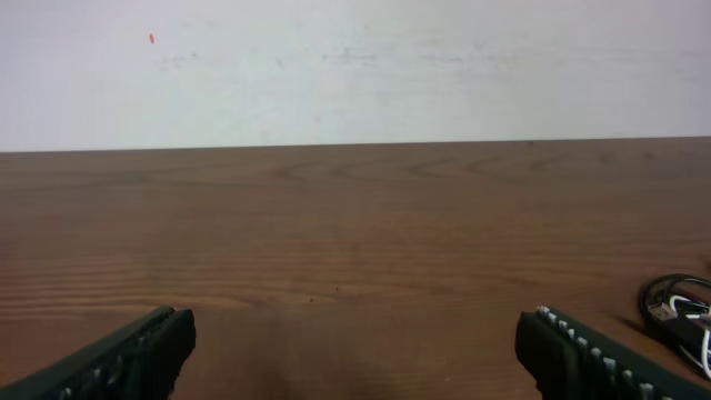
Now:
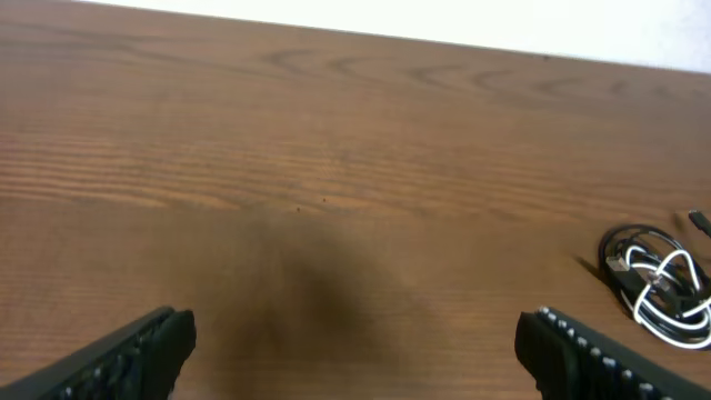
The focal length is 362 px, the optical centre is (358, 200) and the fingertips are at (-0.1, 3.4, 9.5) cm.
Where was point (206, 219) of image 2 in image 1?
[218, 320]
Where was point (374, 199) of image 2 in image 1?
[388, 282]
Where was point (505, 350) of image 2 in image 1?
out of view
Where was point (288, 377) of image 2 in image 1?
out of view
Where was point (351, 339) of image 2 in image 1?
out of view
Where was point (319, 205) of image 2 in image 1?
[332, 293]
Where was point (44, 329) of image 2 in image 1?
out of view
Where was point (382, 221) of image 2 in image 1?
[399, 302]
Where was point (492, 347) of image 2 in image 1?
out of view
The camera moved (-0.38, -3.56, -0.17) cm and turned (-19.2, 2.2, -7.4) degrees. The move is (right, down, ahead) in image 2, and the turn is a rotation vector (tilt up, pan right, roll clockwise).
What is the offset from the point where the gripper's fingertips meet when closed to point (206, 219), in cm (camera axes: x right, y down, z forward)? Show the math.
In image 1: (218, 320)
Lens distortion: small
Without the rotation = (218, 320) rotated by (19.2, -2.2, 7.4) degrees = (202, 177)
Shift in y = 177 - 219 = -42 px
Pixels from centre = 177 - 200 = -23 px
Depth = (focal length * move down - pixels from centre * move ahead) / shift = (362 * (-3.56) - (-23) * (-0.17)) / (-42) = (-1288.72 - 3.91) / (-42) = -1292.63 / (-42) = 30.8 cm
Right of the camera = (x - centre x) * depth / focal length = (206 - 358) * 30.8 / 362 = -12.9 cm
Down from the camera = (y - centre y) * depth / focal length = (219 - 200) * 30.8 / 362 = 1.6 cm
From the fingertips = (right, down, depth) - fingertips = (-12.9, 1.6, 30.8) - (-0.1, 3.4, 9.5) = (-12.8, -1.8, 21.3) cm
Between the fingers? no
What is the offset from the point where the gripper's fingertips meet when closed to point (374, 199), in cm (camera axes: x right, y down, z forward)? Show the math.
In image 1: (388, 282)
Lens distortion: small
Without the rotation = (388, 282) rotated by (19.2, -2.2, 7.4) degrees = (371, 162)
Shift in y = 162 - 199 = -37 px
Pixels from centre = 162 - 200 = -38 px
Depth = (focal length * move down - pixels from centre * move ahead) / shift = (362 * (-3.56) - (-38) * (-0.17)) / (-37) = (-1288.72 - 6.46) / (-37) = -1295.18 / (-37) = 35.0 cm
Right of the camera = (x - centre x) * depth / focal length = (374 - 358) * 35.0 / 362 = 1.5 cm
Down from the camera = (y - centre y) * depth / focal length = (199 - 200) * 35.0 / 362 = -0.1 cm
From the fingertips = (right, down, depth) - fingertips = (1.5, -0.1, 35.0) - (-0.1, 3.4, 9.5) = (1.6, -3.5, 25.5) cm
Between the fingers? no
